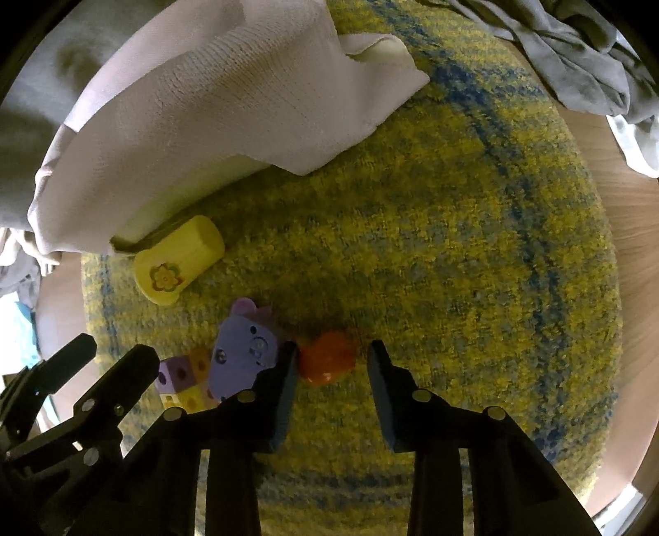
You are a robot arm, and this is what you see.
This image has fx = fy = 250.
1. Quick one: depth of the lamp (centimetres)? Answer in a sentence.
I can't tell, because I don't see any lamp.
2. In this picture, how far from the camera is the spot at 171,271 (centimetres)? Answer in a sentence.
Measured from the camera, the spot at 171,271 is 12.7 centimeters away.
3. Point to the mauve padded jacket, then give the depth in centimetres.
No mauve padded jacket in view, so I can't say.
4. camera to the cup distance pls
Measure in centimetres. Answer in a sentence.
The distance between the lens and the cup is 12.7 centimeters.
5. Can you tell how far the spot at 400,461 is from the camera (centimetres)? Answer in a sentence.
The z-distance from the camera to the spot at 400,461 is 12.5 centimeters.
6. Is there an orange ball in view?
yes
